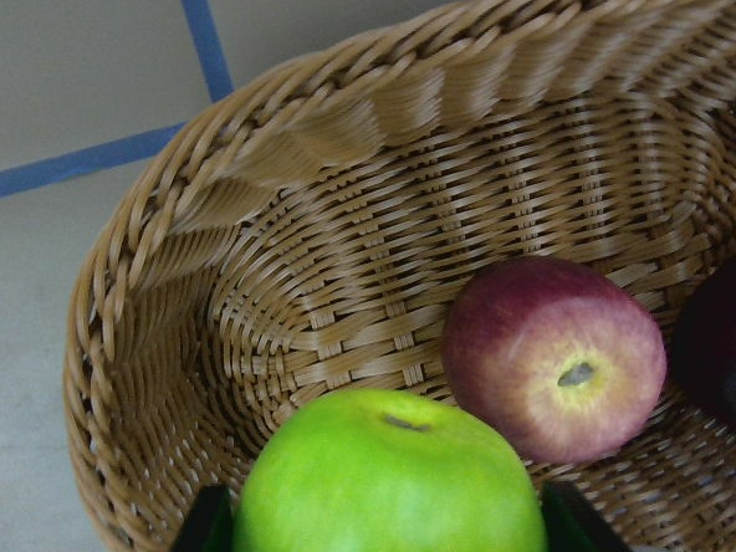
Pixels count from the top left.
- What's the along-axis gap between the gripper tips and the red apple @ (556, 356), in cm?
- Roughly 3.4 centimeters.
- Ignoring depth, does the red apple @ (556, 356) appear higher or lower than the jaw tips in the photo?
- The red apple @ (556, 356) is higher in the photo.
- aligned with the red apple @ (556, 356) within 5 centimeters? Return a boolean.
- False
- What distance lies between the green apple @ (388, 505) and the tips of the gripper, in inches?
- 1.1 inches in a straight line.
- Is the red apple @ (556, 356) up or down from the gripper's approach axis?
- Move up.
